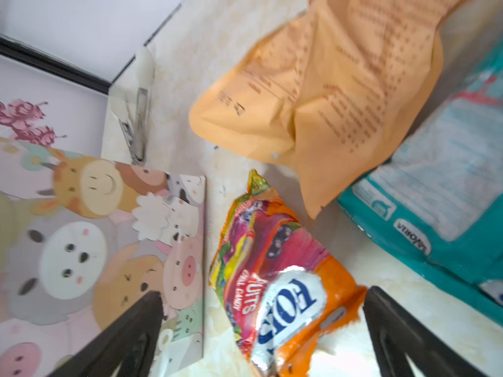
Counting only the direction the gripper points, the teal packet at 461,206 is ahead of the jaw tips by 1.9 cm.
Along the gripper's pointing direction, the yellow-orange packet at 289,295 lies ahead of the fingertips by 1.9 cm.
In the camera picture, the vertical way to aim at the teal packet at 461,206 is up.
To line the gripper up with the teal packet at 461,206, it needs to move 9.3 cm right.
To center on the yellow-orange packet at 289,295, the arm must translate right.
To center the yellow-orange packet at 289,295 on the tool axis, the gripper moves 1.7 cm right and 2.4 cm down.
